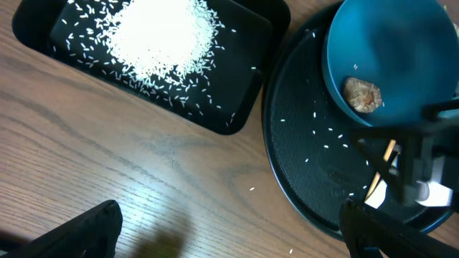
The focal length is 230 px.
The shallow black rectangular tray located at (x=257, y=17) stays put; if you carried the large dark blue bowl located at (x=392, y=36) there, would you move it right or left across the image?
Answer:
left
As seen in the frame, on which horizontal side of the fingertips is the round black tray located at (x=324, y=175)?
Answer:
right
Should the gripper go up or down in the frame to retreat from the shallow black rectangular tray located at (x=257, y=17)?
Answer:
down
I need the image direction: is the shallow black rectangular tray located at (x=257, y=17) up or down from the round black tray located at (x=324, y=175) in this shot?
Answer:
up
